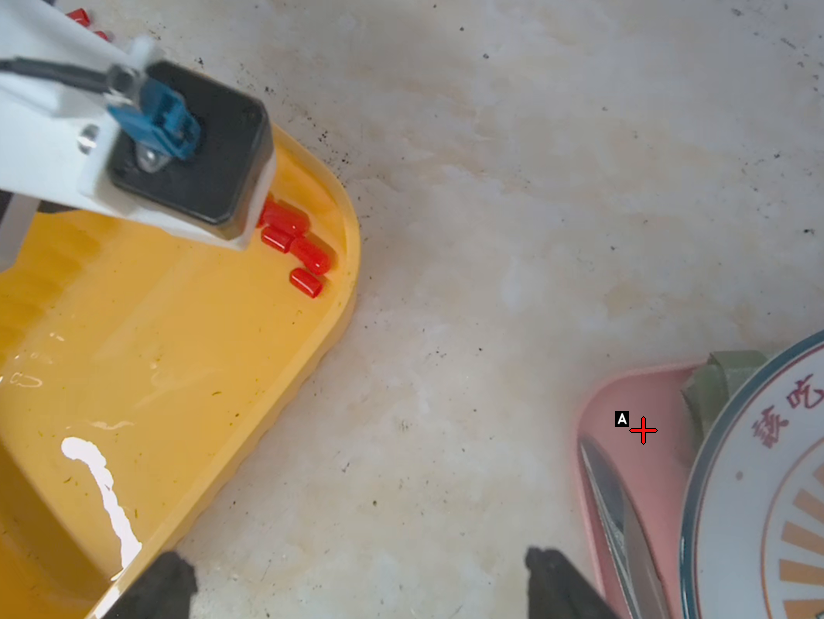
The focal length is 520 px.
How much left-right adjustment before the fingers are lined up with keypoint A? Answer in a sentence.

The side-to-side move that centers the gripper on keypoint A is 12.5 cm right.

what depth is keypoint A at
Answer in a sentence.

Looking through the camera, keypoint A is about 23.5 cm away.

